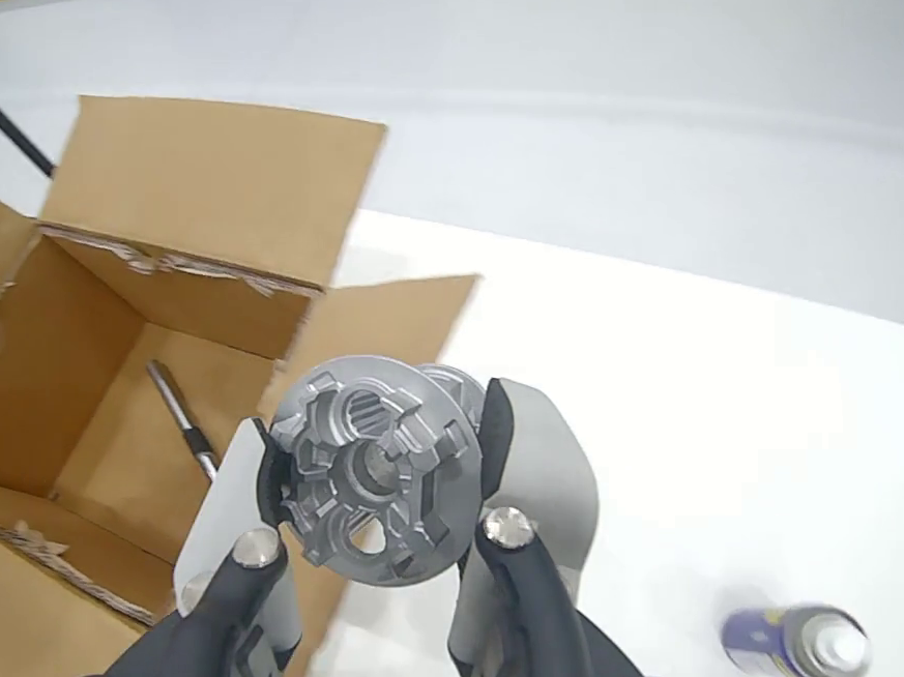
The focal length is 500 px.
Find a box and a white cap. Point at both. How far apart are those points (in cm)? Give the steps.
Box: at (11, 537), depth ≈ 32.4 cm
White cap: at (840, 648), depth ≈ 24.3 cm
Difference in the image plane ≈ 48.4 cm
Depth difference = 32.4 − 24.3 = 8.1 cm
Distance = √(difference in the image plane² + depth difference²) = √(48.4² + 8.1²) = 49.1 cm
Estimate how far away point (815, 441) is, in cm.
37.4
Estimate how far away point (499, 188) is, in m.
1.282
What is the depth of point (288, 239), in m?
0.344
